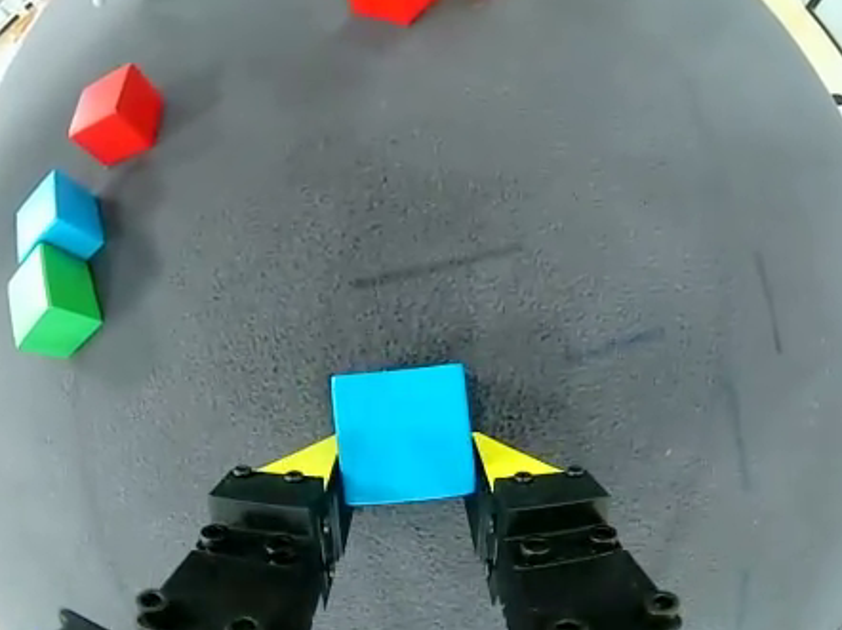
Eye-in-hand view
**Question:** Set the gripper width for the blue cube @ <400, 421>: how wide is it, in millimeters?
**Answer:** I'd say 30 millimeters.

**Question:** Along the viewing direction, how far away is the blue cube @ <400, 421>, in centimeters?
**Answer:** 8.5 centimeters or so.

